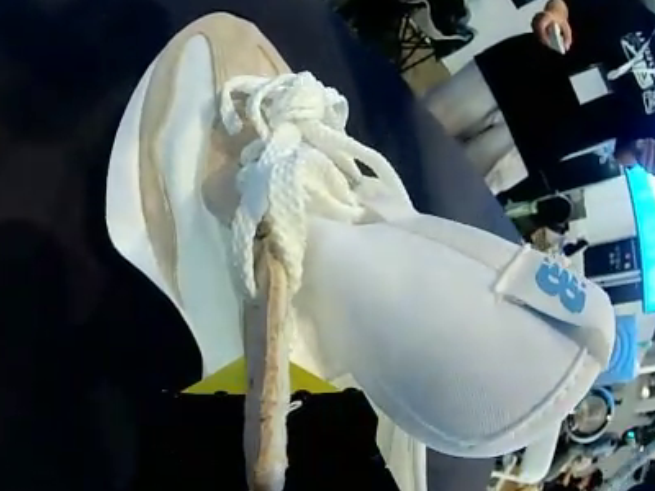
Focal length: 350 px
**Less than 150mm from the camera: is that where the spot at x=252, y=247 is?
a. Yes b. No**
a. Yes

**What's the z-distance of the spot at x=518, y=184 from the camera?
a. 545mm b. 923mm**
b. 923mm

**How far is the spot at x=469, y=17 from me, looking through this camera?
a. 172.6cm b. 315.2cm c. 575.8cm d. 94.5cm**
a. 172.6cm

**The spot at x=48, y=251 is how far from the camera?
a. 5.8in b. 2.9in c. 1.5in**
a. 5.8in

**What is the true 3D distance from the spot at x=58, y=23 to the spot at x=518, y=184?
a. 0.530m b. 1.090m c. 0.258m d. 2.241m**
b. 1.090m

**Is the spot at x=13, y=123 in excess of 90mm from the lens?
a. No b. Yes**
b. Yes

